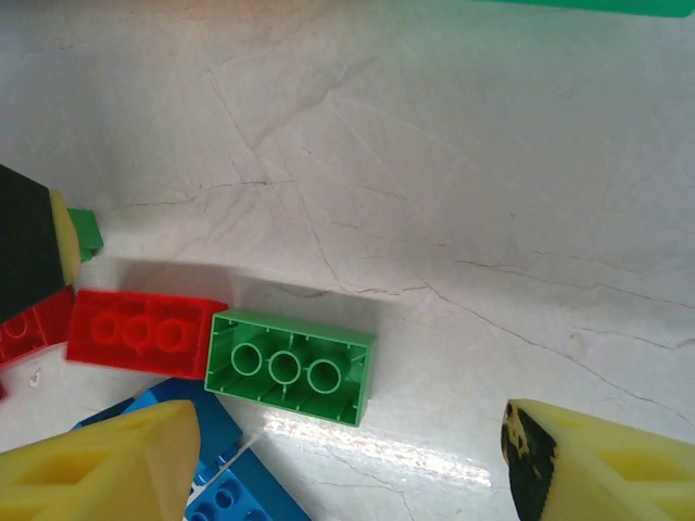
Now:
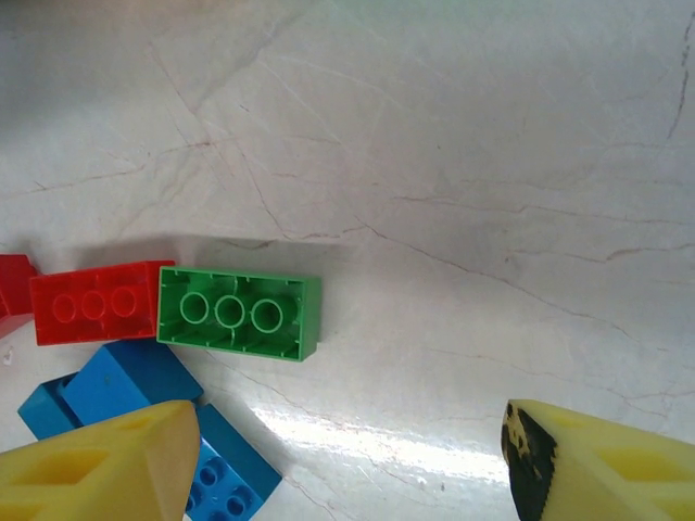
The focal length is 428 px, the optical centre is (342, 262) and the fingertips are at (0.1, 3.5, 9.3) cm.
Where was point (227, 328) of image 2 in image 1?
[280, 383]
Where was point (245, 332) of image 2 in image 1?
[297, 388]
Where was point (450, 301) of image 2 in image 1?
[508, 371]
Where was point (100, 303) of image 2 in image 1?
[144, 331]
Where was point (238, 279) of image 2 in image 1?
[295, 335]
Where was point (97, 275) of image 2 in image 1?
[145, 300]
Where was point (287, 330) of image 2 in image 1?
[344, 393]
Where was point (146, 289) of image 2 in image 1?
[195, 327]
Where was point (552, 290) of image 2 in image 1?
[617, 371]
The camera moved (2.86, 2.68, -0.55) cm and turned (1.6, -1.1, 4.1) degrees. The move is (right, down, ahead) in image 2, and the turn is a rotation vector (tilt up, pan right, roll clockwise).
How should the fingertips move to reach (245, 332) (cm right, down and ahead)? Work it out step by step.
Match in image 1: (297, 388)
Lens distortion: small
With the camera's turn undone = (297, 388) rotated by (-1.6, 1.1, -4.1) degrees = (315, 404)
Shift in y = 404 - 332 = 72 px
Pixels from centre = 404 - 262 = 142 px
Depth = (focal length × move down - pixels from centre × move ahead) / shift = (428 × 2.68 - 142 × (-0.55)) / 72 = (1147.04 - (-78.1)) / 72 = 1225.14 / 72 = 17.0 cm
Right of the camera = (x - centre x) × depth / focal length = (245 - 342) × 17.0 / 428 = -3.9 cm
Down from the camera = (y - centre y) × depth / focal length = (332 - 262) × 17.0 / 428 = 2.8 cm
From the fingertips = (right, down, depth) - fingertips = (-3.9, 2.8, 17.0) - (0.1, 3.5, 9.3) = (-4.0, -0.7, 7.7) cm
Would closing now pinch that exact spot? no
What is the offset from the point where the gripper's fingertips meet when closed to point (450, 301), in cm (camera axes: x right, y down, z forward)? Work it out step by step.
Match in image 1: (508, 371)
Lens distortion: small
With the camera's turn undone = (508, 371) rotated by (-1.6, 1.1, -4.1) degrees = (527, 372)
Shift in x = 527 - 450 = 77 px
Pixels from centre = 527 - 342 = 185 px
Depth = (focal length × move right - pixels from centre × move ahead) / shift = (428 × 2.86 - 185 × (-0.55)) / 77 = (1224.08 - (-101.75)) / 77 = 1325.83 / 77 = 17.2 cm
Right of the camera = (x - centre x) × depth / focal length = (450 - 342) × 17.2 / 428 = 4.3 cm
Down from the camera = (y - centre y) × depth / focal length = (301 - 262) × 17.2 / 428 = 1.6 cm
From the fingertips = (right, down, depth) - fingertips = (4.3, 1.6, 17.2) - (0.1, 3.5, 9.3) = (4.2, -1.9, 7.9) cm
Would closing now pinch that exact spot? no
